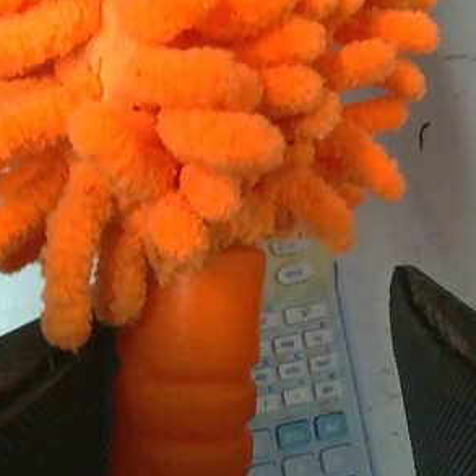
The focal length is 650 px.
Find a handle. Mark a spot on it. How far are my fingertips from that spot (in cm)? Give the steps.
Where the fingertips would meet: pixel (272, 275), depth ≈ 14.9 cm
Handle: pixel (186, 387), depth ≈ 10.6 cm
Ahead = object depth - fingertip depth = 10.6 - 14.9 = -4.3 cm
Right of the fingertips ≈ -1.4 cm
Down from the fingertips ≈ 1.3 cm
Straight-line distance = √(ahead² + right² + down²) = √((-4.3)² + (-1.4)² + 1.3²) = 4.7 cm
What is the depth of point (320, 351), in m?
0.22
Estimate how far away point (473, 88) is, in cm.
26.4
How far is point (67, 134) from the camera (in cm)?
9.1
